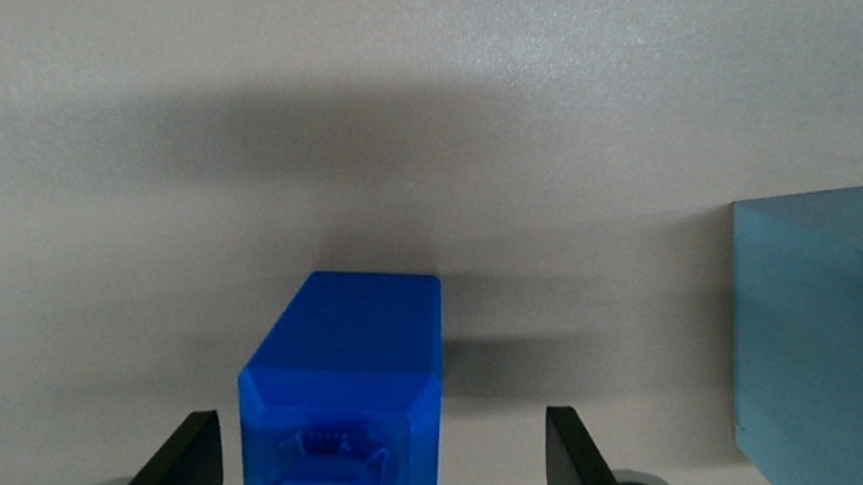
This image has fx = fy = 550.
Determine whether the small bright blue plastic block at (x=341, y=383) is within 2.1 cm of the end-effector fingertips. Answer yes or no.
no
